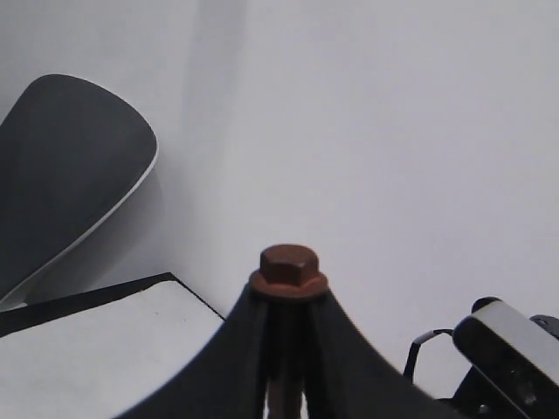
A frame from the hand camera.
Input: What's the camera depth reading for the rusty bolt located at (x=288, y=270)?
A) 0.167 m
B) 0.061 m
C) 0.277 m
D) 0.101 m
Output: D
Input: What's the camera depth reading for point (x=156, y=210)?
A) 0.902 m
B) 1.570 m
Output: A
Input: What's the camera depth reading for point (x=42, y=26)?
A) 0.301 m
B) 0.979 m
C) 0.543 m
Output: B
